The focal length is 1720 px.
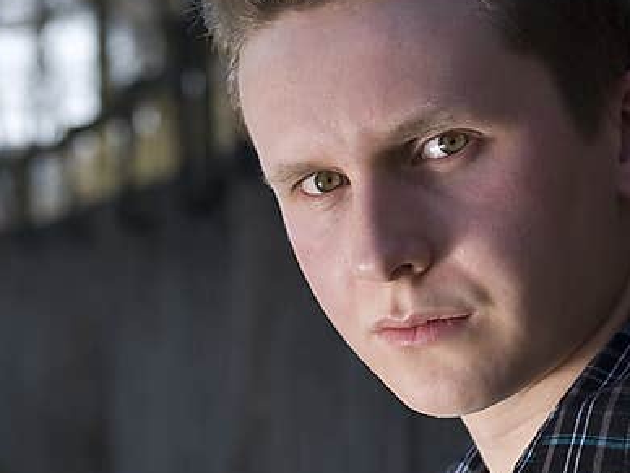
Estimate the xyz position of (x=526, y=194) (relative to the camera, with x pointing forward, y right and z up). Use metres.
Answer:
(1.64, 0.20, 0.04)

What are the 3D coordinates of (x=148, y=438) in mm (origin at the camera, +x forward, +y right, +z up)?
(9188, -893, -1081)

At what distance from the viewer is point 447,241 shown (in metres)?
1.63

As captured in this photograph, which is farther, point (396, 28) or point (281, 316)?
point (281, 316)

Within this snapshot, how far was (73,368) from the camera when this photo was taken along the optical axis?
1147 cm

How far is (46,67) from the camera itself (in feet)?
52.2

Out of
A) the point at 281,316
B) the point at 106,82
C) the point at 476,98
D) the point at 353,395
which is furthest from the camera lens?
the point at 106,82

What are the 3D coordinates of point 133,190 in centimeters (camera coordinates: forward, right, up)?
(919, -97, 24)

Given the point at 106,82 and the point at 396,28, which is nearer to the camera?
the point at 396,28

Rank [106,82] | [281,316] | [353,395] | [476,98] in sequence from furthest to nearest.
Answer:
1. [106,82]
2. [281,316]
3. [353,395]
4. [476,98]

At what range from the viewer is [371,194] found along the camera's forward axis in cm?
164

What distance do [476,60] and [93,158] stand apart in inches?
367

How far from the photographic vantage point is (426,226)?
5.36 ft

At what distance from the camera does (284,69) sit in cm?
169

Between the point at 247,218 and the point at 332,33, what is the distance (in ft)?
14.9

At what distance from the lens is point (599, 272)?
5.55ft

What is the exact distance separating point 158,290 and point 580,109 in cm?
718

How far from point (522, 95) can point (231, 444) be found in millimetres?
5225

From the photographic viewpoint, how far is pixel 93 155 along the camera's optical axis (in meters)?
10.8

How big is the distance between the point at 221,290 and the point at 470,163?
5660mm

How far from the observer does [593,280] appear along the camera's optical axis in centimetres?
168

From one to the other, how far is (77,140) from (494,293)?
385 inches

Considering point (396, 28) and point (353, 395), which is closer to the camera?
point (396, 28)
